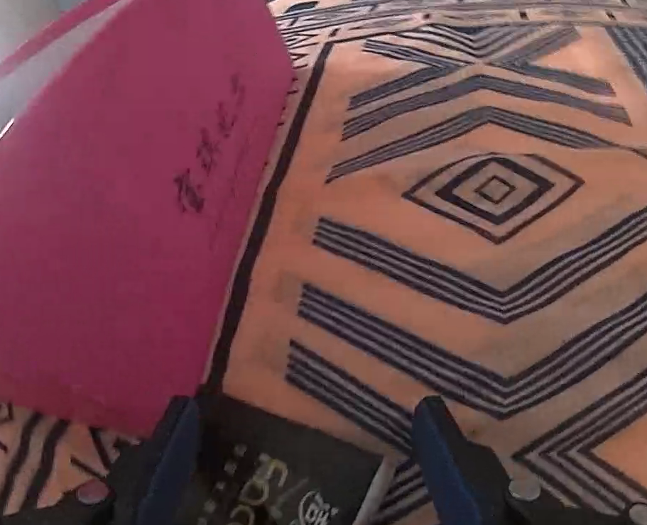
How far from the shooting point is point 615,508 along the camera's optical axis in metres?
0.085

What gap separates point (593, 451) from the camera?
9.6 centimetres

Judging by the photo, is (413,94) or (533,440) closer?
(533,440)

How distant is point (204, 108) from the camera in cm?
16.2

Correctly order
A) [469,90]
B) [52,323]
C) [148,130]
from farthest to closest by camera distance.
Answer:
[469,90], [148,130], [52,323]

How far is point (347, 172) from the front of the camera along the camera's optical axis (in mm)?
189

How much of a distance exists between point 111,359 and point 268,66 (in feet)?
0.588

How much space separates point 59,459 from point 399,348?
147 mm

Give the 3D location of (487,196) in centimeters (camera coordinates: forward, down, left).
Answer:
(15.9, -2.6, -6.3)

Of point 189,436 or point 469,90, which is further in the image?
point 469,90

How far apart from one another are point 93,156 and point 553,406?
148 mm

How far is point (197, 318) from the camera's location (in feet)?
0.498

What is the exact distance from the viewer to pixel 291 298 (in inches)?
6.30

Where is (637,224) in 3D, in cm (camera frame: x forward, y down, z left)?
(13.1, -1.6, -11.6)

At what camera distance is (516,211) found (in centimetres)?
15.1

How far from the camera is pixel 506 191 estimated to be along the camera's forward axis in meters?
0.158

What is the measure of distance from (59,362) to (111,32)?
99mm

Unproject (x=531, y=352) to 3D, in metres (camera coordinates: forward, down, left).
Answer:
(0.120, 0.026, -0.063)

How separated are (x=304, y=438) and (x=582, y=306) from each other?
9.6 cm

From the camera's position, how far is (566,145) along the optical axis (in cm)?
16.2

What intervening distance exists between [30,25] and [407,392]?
3.001 metres

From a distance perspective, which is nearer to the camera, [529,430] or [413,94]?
[529,430]

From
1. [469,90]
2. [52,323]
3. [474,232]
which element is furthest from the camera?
[469,90]
